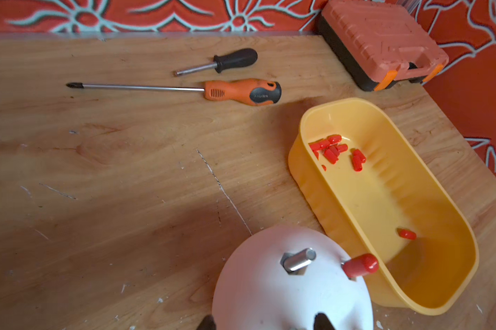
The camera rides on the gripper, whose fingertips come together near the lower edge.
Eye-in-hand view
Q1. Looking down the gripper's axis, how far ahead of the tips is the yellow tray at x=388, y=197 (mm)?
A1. 252 mm.

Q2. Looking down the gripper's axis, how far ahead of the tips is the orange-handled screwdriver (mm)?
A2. 283 mm.

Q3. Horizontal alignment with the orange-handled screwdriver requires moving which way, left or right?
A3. Left.

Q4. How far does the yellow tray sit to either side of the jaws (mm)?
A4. Right 189 mm.

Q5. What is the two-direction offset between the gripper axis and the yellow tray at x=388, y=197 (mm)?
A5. Right 189 mm and down 78 mm.

